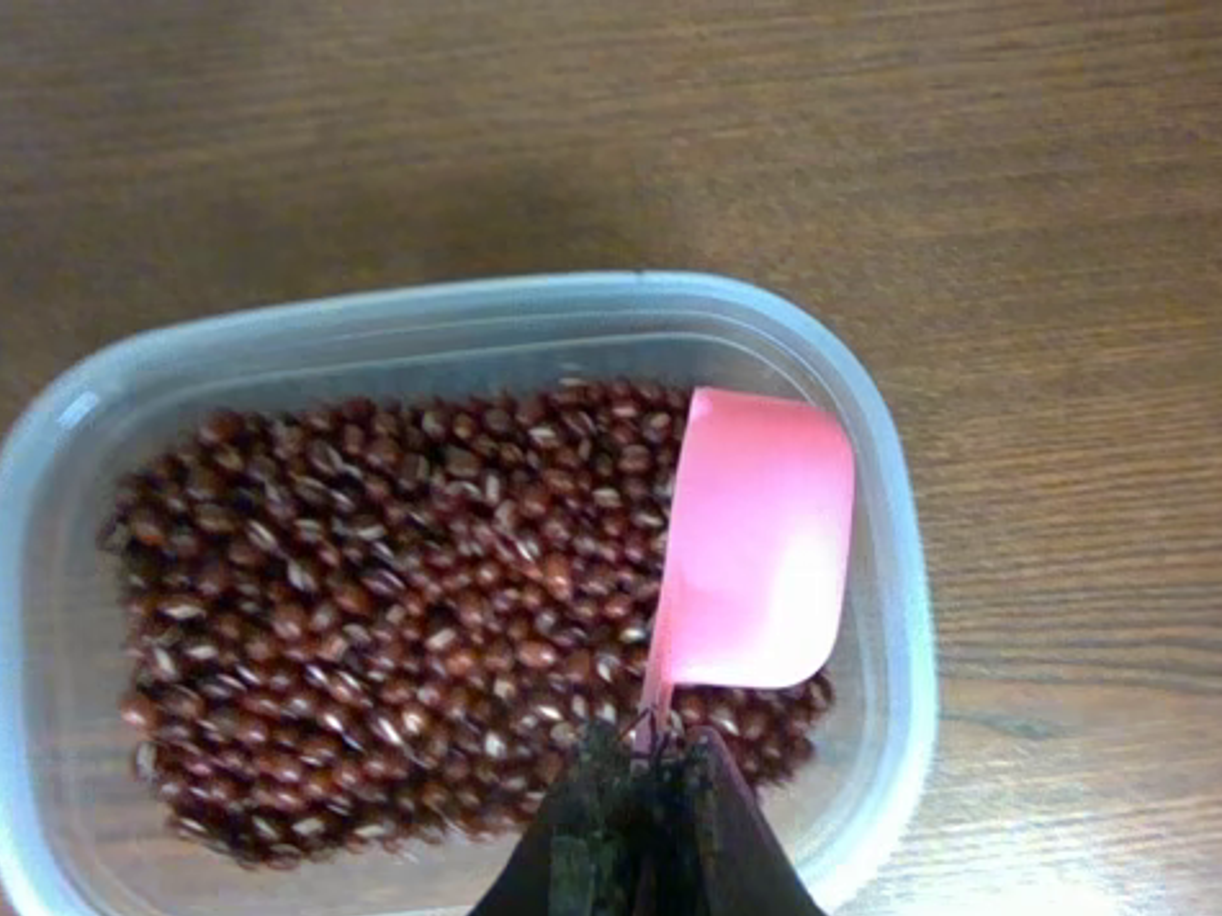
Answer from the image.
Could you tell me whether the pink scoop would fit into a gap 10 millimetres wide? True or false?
False
